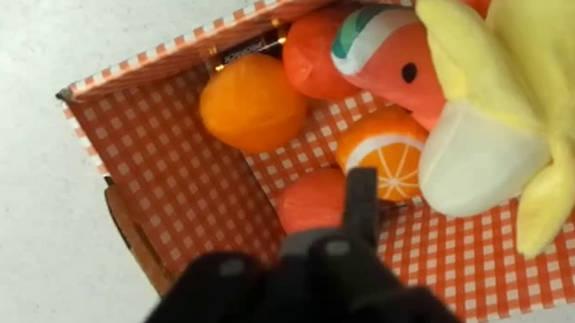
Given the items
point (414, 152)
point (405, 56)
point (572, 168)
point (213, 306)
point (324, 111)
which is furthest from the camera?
point (324, 111)

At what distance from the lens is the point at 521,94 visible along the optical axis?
23.5cm

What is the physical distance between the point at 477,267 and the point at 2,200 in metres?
0.354

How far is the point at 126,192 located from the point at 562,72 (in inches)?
8.72

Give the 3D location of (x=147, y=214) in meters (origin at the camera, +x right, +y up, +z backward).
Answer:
(-0.071, -0.027, -0.362)

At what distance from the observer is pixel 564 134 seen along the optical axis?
0.234 metres

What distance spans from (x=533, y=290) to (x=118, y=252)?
310 millimetres

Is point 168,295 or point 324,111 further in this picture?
point 324,111

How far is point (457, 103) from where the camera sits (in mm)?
250

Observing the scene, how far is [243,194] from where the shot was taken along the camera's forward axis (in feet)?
1.375

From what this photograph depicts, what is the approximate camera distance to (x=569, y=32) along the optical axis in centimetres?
23.3

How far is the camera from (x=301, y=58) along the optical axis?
0.342m

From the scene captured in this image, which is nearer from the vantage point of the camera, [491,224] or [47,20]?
[491,224]

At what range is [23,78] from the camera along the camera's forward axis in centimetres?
47.1

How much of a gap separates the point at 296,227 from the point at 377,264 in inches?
10.41

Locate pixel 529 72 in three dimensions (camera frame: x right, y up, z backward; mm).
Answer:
(91, 33, -242)

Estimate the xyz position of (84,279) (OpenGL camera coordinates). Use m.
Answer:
(-0.148, -0.087, -0.533)

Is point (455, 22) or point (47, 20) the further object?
point (47, 20)

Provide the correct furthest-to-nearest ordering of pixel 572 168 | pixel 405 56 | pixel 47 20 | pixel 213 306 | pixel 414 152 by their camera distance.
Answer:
pixel 47 20 > pixel 414 152 > pixel 405 56 > pixel 572 168 > pixel 213 306

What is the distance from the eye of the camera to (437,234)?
374mm

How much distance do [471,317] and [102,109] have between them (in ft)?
0.691

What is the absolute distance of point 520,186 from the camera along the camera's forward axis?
0.814 ft

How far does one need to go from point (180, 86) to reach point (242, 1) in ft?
0.203
